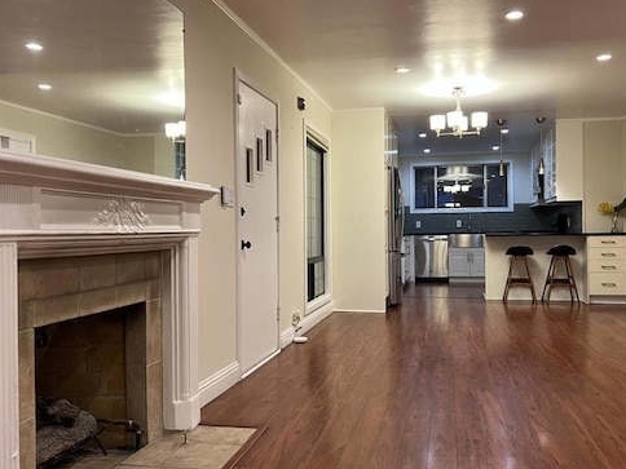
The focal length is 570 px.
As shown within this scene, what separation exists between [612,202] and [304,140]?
4.35 meters

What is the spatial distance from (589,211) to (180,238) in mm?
6227

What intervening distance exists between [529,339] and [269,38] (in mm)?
3296

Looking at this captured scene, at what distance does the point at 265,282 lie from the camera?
168 inches

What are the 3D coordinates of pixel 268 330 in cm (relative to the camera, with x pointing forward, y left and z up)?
(434, 34, -72)

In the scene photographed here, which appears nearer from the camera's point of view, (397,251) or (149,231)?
(149,231)

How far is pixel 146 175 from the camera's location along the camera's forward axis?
93.7 inches

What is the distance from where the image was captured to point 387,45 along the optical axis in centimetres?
425

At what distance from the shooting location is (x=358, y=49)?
4.34 metres

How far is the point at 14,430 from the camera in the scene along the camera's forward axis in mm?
1700

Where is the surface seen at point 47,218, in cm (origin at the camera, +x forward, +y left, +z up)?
(182, 83, 5)

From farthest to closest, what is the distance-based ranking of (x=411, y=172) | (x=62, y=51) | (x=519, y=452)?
(x=411, y=172)
(x=519, y=452)
(x=62, y=51)

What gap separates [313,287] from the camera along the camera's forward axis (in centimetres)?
605

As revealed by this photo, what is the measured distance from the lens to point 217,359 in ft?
11.2

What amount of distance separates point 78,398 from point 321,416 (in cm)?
119

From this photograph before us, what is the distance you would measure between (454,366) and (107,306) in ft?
8.43

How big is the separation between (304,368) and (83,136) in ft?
8.00

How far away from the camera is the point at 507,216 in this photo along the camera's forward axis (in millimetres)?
10746

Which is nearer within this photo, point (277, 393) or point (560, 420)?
point (560, 420)

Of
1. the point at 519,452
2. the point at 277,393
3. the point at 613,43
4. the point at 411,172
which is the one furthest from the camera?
the point at 411,172

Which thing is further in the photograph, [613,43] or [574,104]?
[574,104]

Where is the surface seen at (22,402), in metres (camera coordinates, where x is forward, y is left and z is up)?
(1.85, 0.92, -0.53)

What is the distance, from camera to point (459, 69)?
4884 millimetres
